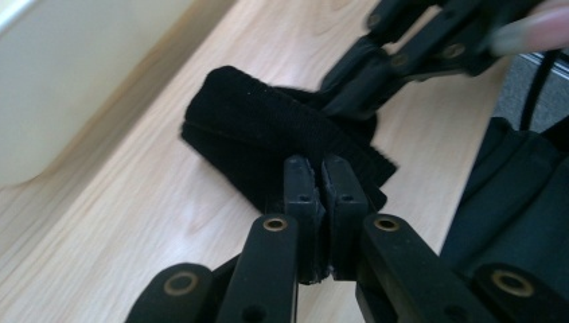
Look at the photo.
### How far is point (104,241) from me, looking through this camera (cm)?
15.3 cm

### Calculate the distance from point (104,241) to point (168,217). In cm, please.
3.5 cm

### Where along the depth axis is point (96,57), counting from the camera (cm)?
14.4 cm

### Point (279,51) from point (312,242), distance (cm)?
15.5 cm

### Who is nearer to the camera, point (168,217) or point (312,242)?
point (312,242)

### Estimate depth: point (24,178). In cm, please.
14.9 cm

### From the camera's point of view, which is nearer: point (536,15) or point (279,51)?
point (536,15)

